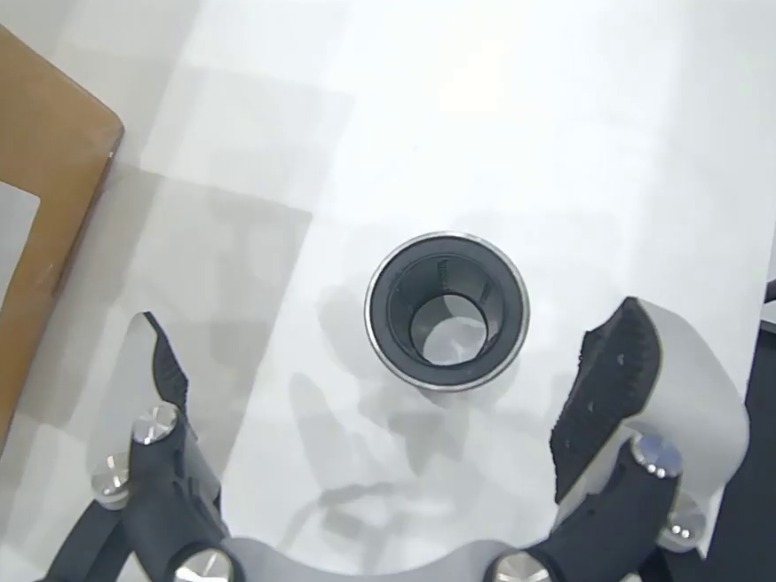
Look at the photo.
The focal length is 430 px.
[request] Determine the physical width of the metal flanged bearing seen at column 438, row 279. [cm] Leave out the unit.
[reply] 5.0
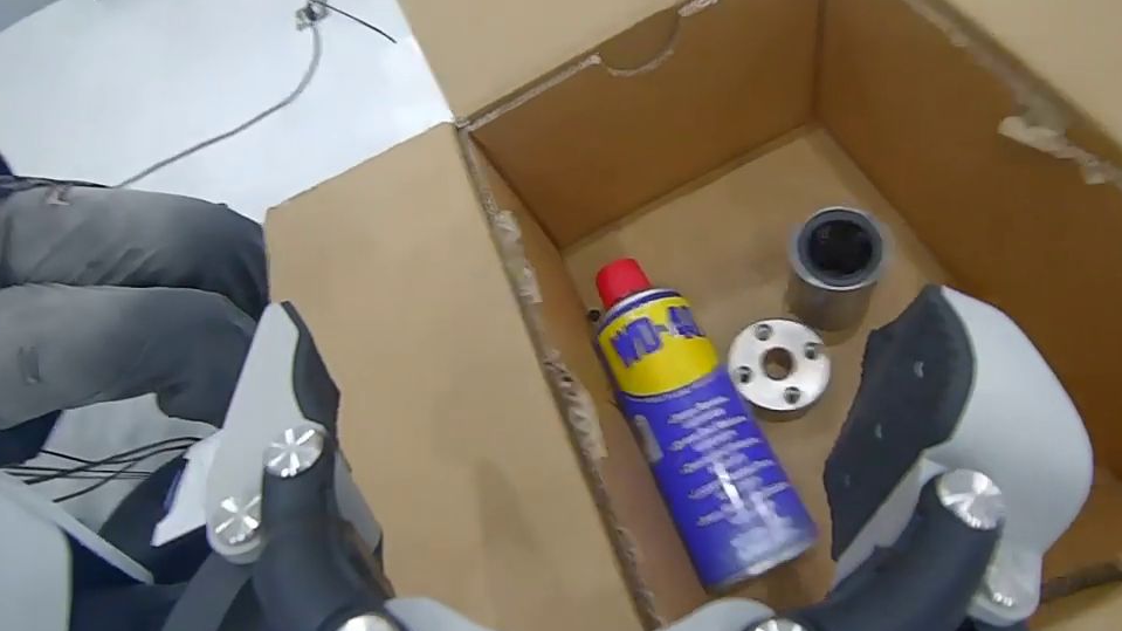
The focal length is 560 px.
[request] Determine the physical width of the cylinder seen at column 838, row 252. [cm] Leave out the unit.
[reply] 4.8
